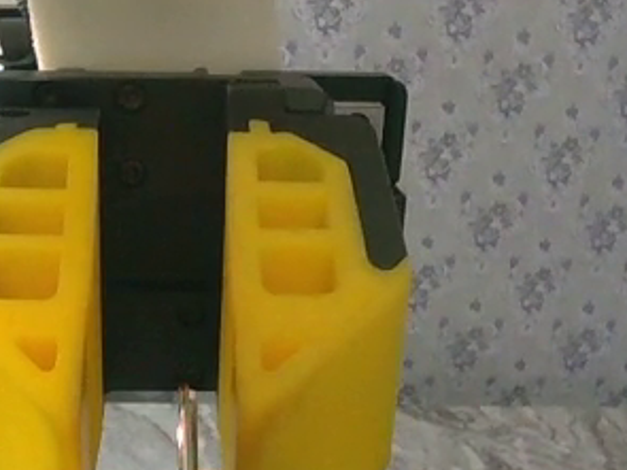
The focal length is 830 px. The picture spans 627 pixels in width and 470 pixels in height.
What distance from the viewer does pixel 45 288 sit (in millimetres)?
115

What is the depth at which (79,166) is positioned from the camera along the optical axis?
0.13m

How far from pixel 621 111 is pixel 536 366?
0.27m

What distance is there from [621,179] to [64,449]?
806mm

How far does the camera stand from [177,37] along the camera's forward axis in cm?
17.0

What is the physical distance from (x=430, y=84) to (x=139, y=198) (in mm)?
623

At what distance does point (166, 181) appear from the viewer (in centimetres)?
16.4

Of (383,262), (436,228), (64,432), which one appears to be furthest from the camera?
(436,228)

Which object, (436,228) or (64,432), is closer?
(64,432)

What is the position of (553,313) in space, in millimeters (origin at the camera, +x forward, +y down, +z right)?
(871, 77, 233)

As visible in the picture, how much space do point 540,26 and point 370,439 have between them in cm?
70.5

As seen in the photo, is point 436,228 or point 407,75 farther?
point 436,228

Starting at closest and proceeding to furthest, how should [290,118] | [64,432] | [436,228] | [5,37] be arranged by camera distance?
[64,432], [290,118], [5,37], [436,228]

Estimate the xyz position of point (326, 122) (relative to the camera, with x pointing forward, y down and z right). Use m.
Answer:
(0.154, -0.021, 0.002)

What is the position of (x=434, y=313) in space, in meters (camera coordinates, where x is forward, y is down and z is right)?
(0.843, 0.076, 0.115)

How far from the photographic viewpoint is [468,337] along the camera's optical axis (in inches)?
33.83

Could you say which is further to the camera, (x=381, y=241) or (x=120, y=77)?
(x=120, y=77)

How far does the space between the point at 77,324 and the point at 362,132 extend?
6.8 cm

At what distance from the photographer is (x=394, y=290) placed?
119 mm

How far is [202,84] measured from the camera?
0.16 m

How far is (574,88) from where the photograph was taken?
31.12 inches

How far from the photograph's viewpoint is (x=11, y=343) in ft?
0.33

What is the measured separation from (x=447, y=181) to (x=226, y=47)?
639 mm
